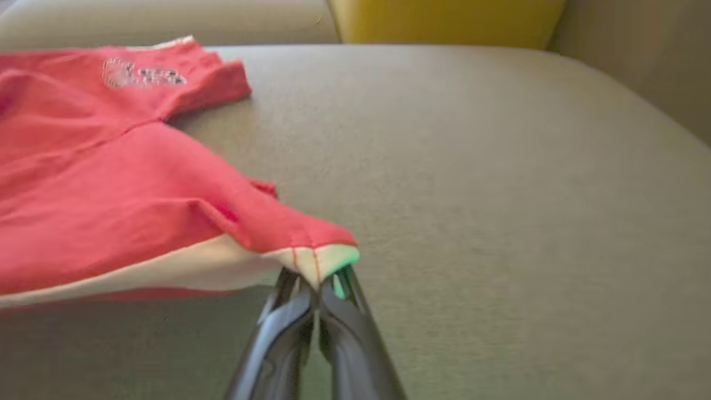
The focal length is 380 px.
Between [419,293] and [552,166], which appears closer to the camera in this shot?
[419,293]

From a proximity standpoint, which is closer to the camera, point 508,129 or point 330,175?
point 330,175

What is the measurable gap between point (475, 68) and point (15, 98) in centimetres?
40.3

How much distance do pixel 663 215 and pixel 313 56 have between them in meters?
0.312

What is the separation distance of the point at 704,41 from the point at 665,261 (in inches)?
15.47

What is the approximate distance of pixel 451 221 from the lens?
233mm

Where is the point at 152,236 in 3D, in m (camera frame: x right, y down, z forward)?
(-0.089, 0.016, 0.159)

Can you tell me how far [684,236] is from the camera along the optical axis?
0.251 metres

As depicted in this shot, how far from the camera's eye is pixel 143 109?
0.255 m

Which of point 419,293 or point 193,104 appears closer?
point 419,293

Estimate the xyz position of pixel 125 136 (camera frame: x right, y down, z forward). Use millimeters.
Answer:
(-141, -39, 222)

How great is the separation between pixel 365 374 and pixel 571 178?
262 millimetres

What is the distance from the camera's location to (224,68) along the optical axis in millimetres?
291

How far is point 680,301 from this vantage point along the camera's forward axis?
21.4 centimetres

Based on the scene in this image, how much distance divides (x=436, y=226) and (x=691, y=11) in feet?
1.471

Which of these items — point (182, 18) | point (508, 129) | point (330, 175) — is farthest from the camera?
point (182, 18)

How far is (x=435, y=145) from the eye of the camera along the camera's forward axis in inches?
11.37

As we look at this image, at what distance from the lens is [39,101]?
24.8 cm

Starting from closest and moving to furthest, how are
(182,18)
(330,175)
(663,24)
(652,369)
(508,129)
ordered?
(652,369) → (330,175) → (508,129) → (663,24) → (182,18)

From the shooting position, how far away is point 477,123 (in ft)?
1.047

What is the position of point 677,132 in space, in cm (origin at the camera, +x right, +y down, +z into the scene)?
(28.1, -5.9, 36.3)

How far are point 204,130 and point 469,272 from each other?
0.199 m

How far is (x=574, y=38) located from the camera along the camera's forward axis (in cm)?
61.2
